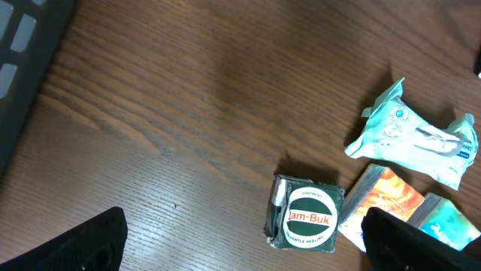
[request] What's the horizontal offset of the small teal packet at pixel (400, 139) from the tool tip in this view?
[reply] 13.9 centimetres right
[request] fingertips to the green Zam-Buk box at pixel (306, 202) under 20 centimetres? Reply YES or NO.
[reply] YES
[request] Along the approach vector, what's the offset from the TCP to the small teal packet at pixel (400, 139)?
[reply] 11.9 centimetres
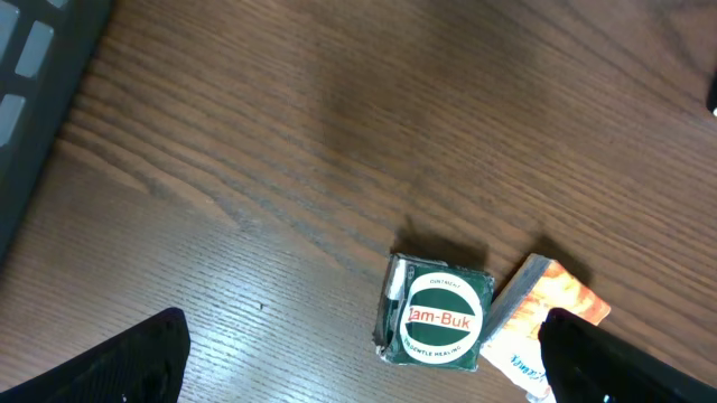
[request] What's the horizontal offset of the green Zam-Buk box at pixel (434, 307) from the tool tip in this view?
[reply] 4.4 centimetres right
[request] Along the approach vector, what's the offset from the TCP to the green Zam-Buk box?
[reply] 9.4 centimetres
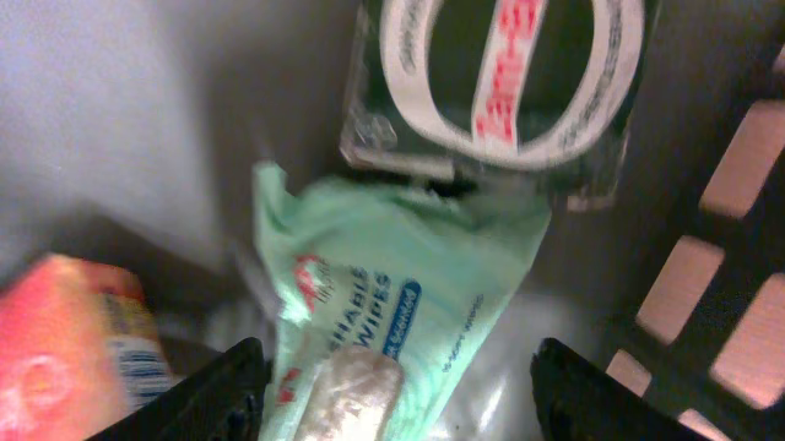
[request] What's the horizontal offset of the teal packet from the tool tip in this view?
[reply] 0.2 centimetres right
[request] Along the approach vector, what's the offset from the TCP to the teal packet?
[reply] 1.2 centimetres
